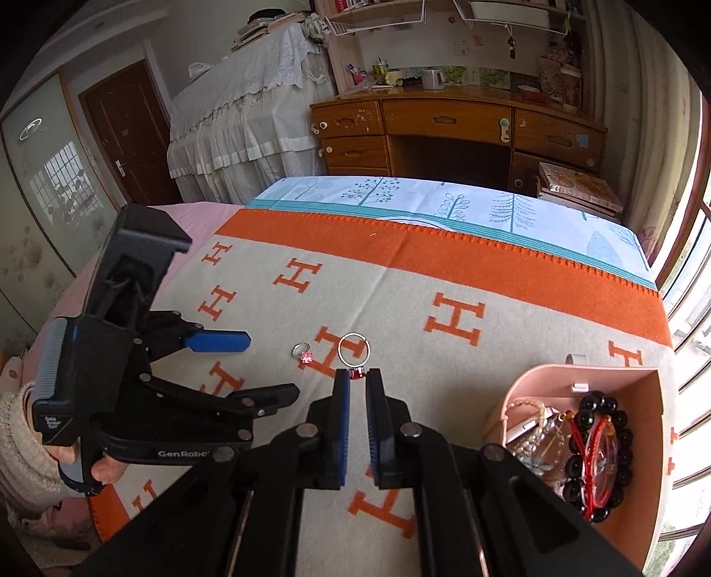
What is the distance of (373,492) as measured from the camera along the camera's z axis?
0.146 metres

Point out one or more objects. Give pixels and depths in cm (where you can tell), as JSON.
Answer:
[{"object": "peach jewelry box", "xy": [622, 373]}, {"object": "dark red stone", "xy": [354, 355], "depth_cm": 21.7}, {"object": "black bead bracelet", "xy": [618, 448]}, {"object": "wooden desk", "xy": [445, 124], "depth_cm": 78.5}]

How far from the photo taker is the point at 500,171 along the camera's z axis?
892 millimetres

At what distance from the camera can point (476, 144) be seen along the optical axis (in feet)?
2.800

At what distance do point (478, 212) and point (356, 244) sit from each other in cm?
16.6

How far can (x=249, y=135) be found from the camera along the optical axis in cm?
111.2

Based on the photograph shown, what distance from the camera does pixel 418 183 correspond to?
386 mm

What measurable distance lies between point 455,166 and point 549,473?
1.207m

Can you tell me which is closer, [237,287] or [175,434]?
[175,434]

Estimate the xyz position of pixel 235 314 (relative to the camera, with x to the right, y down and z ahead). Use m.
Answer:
(-0.132, 0.009, 0.278)

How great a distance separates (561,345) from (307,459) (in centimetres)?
21.4

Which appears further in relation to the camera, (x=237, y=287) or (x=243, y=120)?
(x=243, y=120)

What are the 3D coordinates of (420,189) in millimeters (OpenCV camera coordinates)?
(95, -173, 371)

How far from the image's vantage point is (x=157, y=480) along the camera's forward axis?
0.163 meters

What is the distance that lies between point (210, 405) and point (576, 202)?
32.49 inches

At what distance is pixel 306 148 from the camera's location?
115.9 cm

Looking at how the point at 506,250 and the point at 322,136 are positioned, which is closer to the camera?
the point at 506,250

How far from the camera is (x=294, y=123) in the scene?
105.5 centimetres
